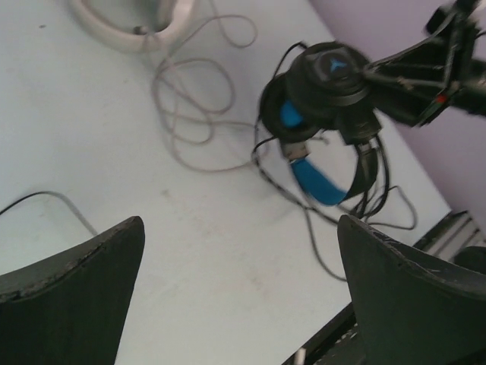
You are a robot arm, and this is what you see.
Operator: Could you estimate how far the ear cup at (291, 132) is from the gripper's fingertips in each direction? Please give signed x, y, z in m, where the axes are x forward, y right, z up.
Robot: (0.279, 0.062, 0.084)
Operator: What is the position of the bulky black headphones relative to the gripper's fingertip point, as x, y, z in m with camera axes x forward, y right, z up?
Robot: (0.205, 0.076, 0.107)
